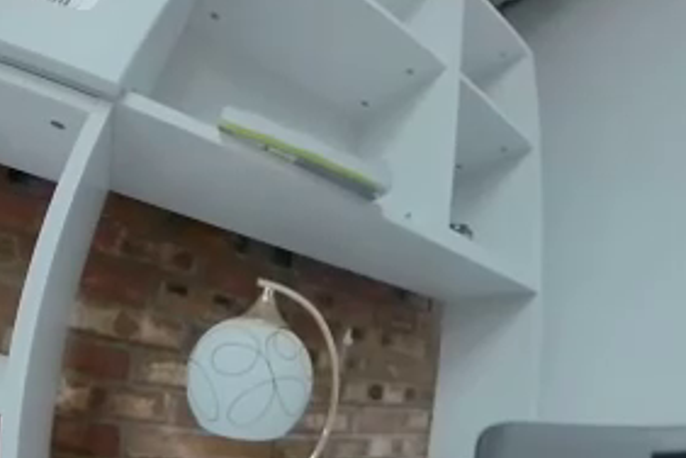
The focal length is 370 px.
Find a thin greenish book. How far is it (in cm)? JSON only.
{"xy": [307, 149], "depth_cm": 34.7}
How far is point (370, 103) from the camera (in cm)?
67.6
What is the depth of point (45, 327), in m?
0.239
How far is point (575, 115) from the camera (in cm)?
94.9
